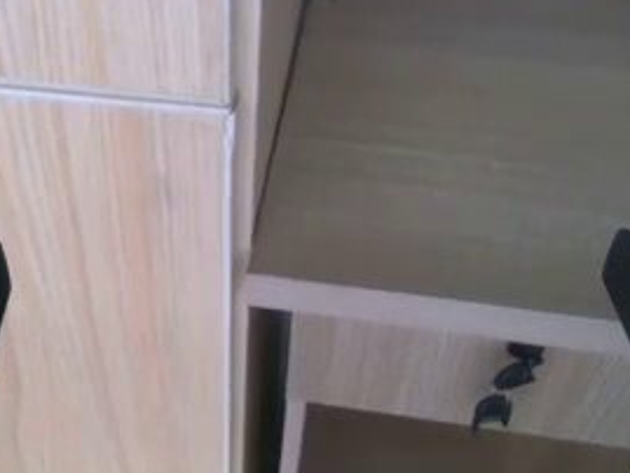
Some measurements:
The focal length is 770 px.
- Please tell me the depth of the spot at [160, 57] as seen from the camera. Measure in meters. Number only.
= 0.365
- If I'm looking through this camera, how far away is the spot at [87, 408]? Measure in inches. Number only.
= 23.6
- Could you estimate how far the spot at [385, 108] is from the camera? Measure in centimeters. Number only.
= 58.5
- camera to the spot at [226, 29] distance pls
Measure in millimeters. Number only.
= 351
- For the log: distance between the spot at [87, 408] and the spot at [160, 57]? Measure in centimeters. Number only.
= 34.2
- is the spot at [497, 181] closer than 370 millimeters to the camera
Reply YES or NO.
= NO.
